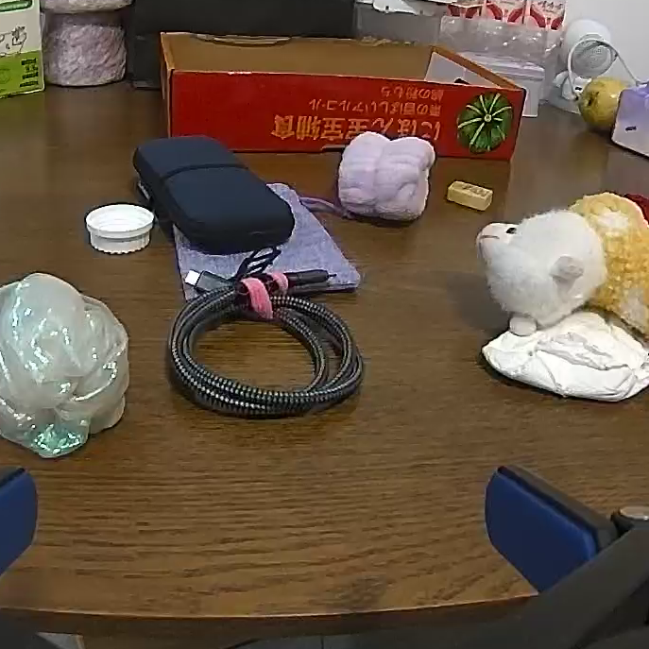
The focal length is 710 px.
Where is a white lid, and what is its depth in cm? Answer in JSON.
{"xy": [120, 229], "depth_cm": 41.0}
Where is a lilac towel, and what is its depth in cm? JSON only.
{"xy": [386, 175], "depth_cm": 45.1}
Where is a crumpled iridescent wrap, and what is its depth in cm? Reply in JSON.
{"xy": [51, 364], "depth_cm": 24.6}
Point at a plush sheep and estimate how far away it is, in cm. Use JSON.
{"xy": [597, 264], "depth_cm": 34.1}
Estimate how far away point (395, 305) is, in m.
0.38
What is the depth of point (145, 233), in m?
0.42
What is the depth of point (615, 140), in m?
0.74
